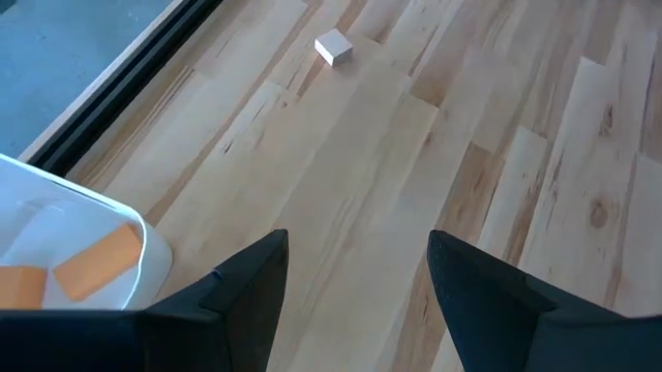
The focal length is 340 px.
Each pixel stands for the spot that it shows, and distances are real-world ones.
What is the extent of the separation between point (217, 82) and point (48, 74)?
1344 millimetres

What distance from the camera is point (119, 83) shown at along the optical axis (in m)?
0.321

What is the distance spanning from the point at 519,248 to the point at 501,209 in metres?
0.042

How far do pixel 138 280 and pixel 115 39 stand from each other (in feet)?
4.842

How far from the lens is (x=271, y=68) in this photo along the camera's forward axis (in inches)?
14.18

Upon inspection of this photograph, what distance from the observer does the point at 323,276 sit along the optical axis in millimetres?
297

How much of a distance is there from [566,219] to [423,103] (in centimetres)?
19.1

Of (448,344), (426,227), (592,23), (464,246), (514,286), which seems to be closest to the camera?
(514,286)

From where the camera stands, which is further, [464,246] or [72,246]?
[72,246]

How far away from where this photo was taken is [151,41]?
0.337 m

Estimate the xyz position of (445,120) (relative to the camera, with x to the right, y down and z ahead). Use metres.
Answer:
(0.122, -0.075, 0.365)

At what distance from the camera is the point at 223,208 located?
0.306m

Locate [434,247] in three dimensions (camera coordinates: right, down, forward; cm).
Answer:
(3.1, 1.8, 10.1)

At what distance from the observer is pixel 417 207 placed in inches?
12.92

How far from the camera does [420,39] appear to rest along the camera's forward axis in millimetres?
397

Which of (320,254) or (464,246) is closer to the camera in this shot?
(464,246)

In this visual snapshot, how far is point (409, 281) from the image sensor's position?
30.4 centimetres

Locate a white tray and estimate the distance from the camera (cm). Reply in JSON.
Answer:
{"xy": [156, 248], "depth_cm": 24.7}
